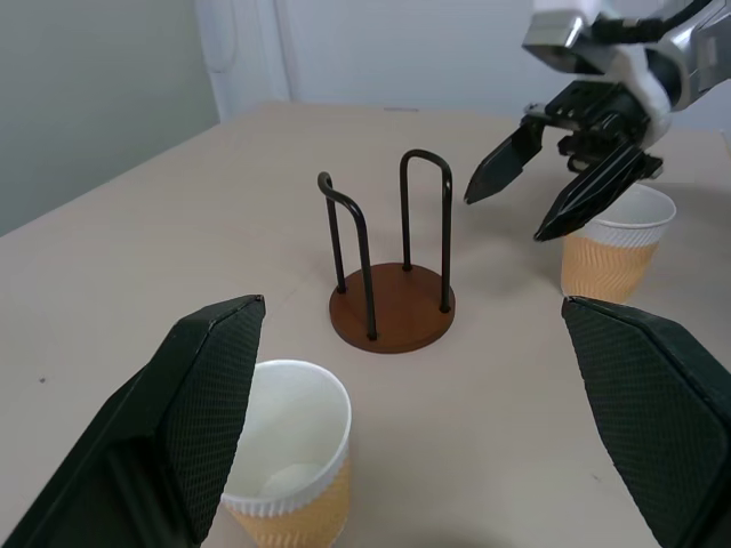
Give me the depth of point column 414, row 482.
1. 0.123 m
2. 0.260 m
2
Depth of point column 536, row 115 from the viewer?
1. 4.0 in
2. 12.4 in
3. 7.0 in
2
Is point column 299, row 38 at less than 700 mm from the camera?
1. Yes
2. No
2
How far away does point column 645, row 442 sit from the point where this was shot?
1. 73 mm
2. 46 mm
1
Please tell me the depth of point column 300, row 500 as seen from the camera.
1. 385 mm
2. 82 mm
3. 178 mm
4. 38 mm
3
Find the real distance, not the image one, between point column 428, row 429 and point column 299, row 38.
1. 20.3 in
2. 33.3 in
2
